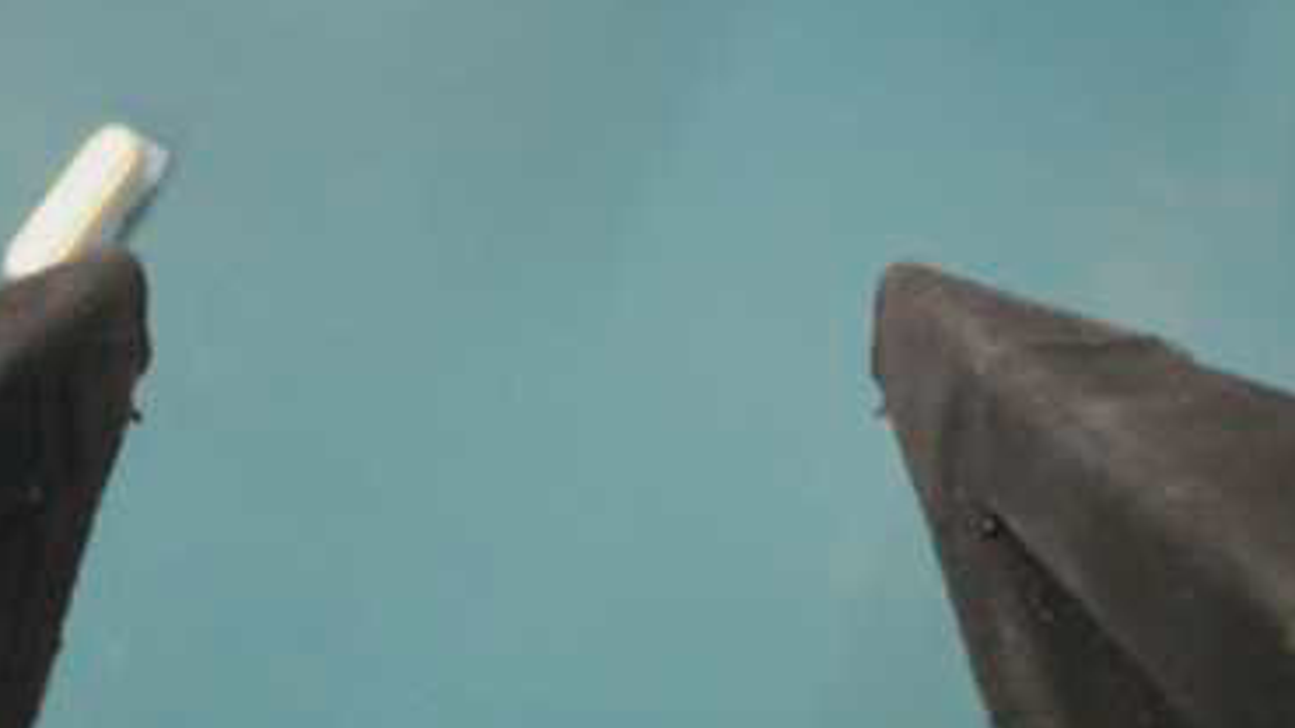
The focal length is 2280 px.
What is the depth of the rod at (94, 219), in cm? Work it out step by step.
Real span ≈ 1.4 cm
Endpoints: (46, 186), (129, 244)
Span in the image = √((129 - 46)² + (244 - 186)²) = 101 px
Depth = focal length · real span / span in the image = 2280 · 1.4 / 101 = 31.6 cm
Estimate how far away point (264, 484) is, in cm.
30.7
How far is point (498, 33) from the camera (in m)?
0.340
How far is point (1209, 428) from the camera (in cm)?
11.2
